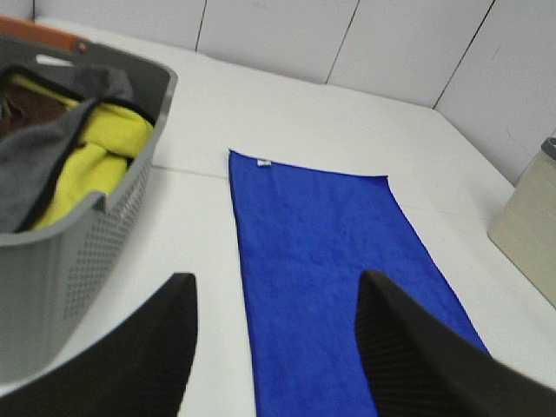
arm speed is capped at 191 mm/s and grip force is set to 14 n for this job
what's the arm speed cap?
191 mm/s

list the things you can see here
gray basket with fabrics, blue cloth, white table, black gripper fingers, part of a beige object

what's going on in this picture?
a black two-fingered gripper is over a white table with a blue cloth spread out flat, next to a gray basket holding yellow, gray and brown fabric.

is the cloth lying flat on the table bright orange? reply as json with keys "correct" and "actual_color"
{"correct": false, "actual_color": "blue"}

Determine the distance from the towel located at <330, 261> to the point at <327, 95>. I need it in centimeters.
63.8

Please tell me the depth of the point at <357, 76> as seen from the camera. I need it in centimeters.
123.2

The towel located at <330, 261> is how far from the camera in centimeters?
61.3

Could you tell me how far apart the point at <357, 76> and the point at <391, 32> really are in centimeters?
14.2

